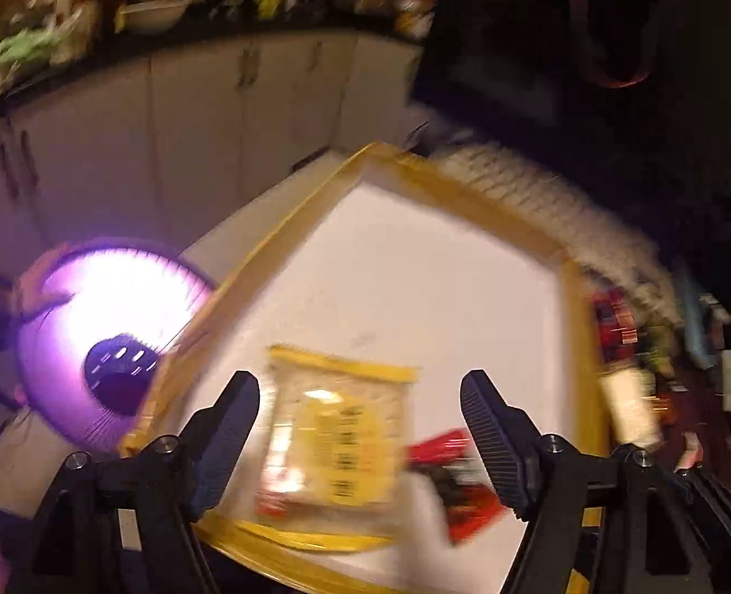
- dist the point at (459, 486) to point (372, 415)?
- approx. 0.06 m
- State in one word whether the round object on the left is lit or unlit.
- Lit
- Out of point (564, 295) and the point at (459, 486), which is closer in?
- the point at (459, 486)
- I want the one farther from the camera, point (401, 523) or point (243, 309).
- point (243, 309)
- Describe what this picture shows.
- A gripper with two dark fingers is held over a white tray with a yellow rim containing a yellow-labelled packet and a red and black item, with a glowing purple-white round object to the left and pale cupboards behind.
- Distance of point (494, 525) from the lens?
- approx. 0.15 m
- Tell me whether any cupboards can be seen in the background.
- Yes, pale cupboards.
